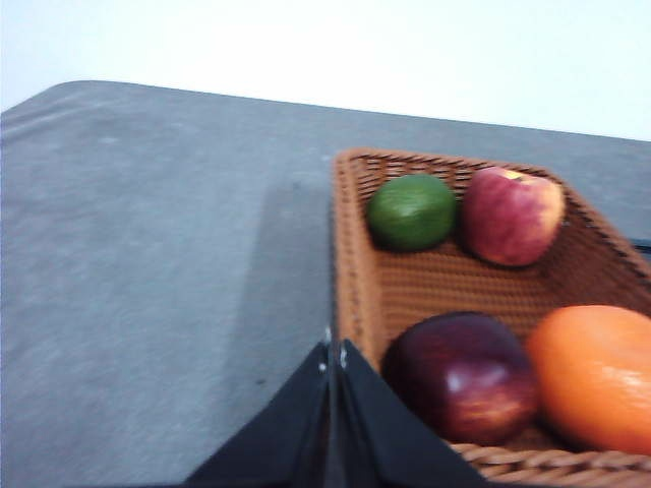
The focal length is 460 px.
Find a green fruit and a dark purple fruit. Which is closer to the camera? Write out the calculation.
Green fruit: at (412, 212), depth ≈ 33.3 cm
Dark purple fruit: at (463, 375), depth ≈ 19.2 cm
Compare the depths: 19.2 < 33.3
Answer: dark purple fruit
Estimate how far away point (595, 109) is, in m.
0.72
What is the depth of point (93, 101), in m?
0.61
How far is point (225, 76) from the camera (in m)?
0.69
